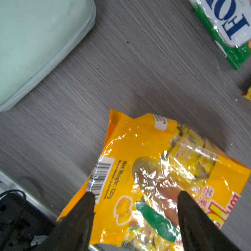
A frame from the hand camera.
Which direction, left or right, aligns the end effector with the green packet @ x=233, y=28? Right.
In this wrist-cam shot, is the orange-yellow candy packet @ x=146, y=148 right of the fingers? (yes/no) Yes.
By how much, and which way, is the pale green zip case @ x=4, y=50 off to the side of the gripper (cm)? 12.7 centimeters to the left.
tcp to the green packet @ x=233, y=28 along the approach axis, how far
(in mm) 116 millimeters.
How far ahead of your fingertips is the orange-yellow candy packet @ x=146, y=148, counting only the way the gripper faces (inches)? 1.8 inches.
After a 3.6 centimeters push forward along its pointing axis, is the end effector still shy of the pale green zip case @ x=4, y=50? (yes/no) Yes.
